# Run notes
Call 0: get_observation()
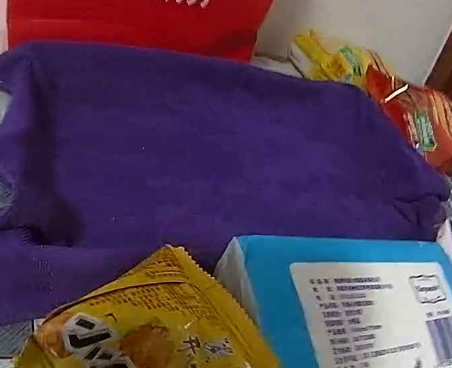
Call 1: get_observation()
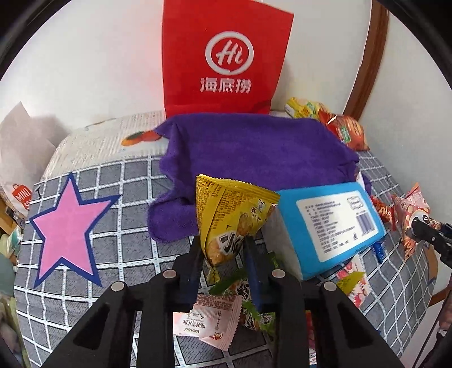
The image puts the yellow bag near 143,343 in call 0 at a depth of 4.7in.
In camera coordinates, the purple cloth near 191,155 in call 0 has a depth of 11.4in.
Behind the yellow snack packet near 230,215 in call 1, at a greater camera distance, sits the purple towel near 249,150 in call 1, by 7.3in.
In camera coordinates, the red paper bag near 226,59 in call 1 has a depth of 9.0in.
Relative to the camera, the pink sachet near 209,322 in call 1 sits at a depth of 4.5in.
